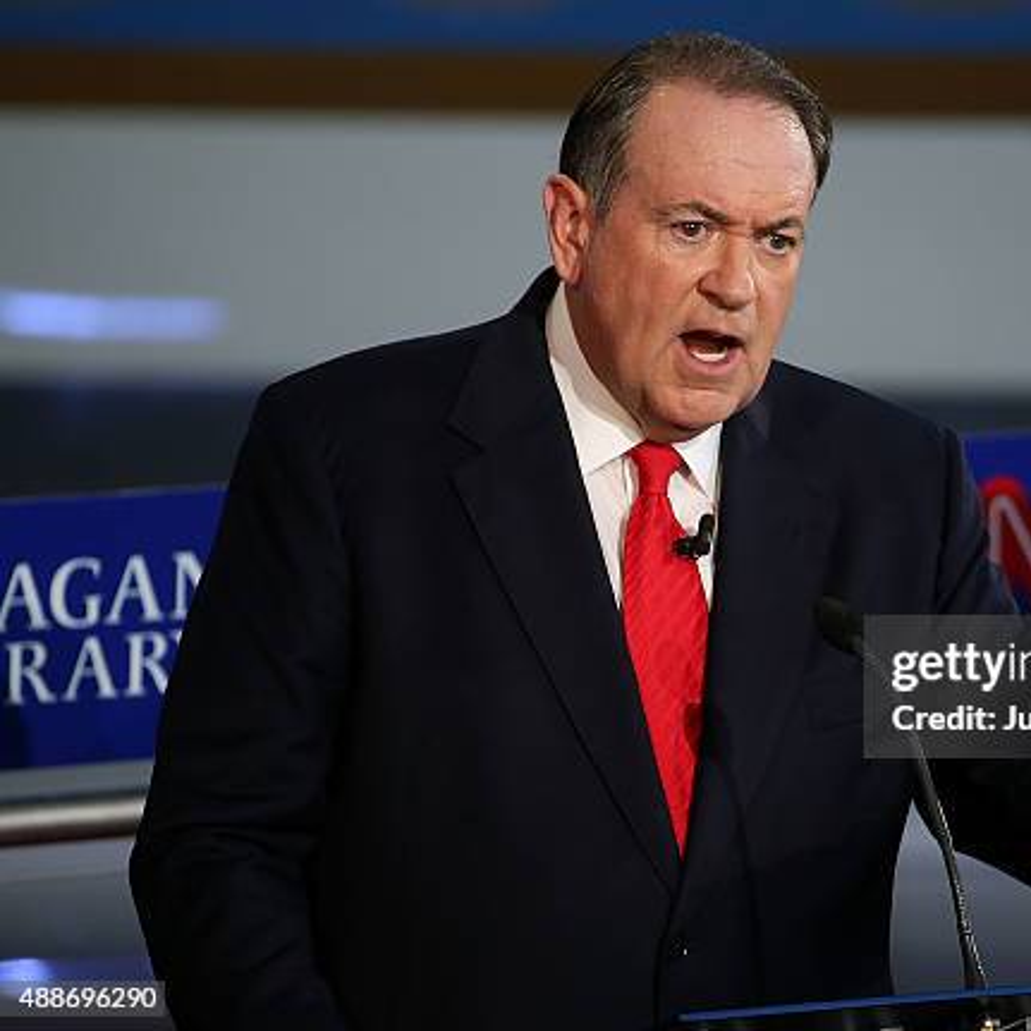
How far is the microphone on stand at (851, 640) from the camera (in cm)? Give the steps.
Endpoints: (828, 597), (987, 982)
Real size ≈ 24.9 cm
Size in pixels = √((987 − 828)² + (982 − 597)²) = 417 px
Focal length ≈ 12870 px
Depth = focal length × real size / size in pixels = 12870 × 24.9 / 417 = 768.5 cm
